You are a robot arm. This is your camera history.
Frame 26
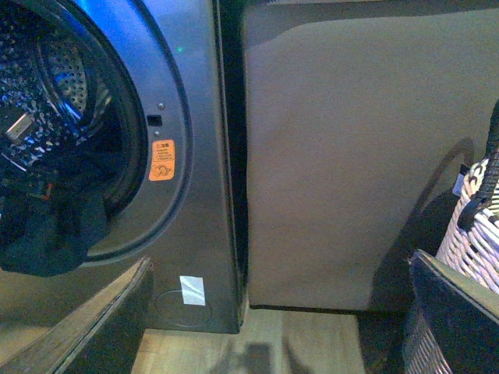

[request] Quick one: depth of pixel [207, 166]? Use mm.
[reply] Roughly 431 mm.
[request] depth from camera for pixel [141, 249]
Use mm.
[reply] Looks like 524 mm.
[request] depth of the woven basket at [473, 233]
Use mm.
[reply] 303 mm or so.
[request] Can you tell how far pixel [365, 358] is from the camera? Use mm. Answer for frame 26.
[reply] Looks like 597 mm.
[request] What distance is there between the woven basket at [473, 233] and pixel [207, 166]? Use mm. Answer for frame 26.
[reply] Approximately 316 mm.
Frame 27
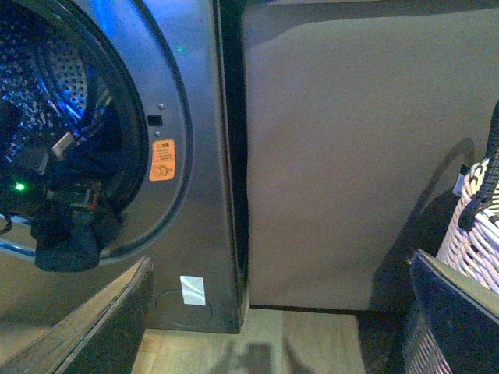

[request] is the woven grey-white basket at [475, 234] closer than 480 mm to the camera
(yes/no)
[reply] yes
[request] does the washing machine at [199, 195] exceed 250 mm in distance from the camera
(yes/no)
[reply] yes
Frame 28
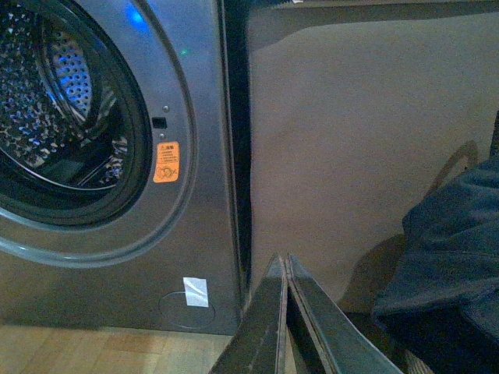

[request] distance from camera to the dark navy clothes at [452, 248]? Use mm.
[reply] 259 mm or so.
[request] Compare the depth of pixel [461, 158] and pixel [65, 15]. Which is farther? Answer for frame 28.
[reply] Pixel [461, 158] is farther.
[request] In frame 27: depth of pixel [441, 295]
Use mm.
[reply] Roughly 85 mm.
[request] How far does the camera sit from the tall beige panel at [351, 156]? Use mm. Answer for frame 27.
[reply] Maybe 423 mm.
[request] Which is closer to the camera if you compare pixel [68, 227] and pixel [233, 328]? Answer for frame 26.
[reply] pixel [68, 227]
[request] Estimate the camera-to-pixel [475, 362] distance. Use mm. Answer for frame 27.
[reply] Roughly 75 mm.
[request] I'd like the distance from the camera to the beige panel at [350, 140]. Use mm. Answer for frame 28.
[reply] Depth: 410 mm.
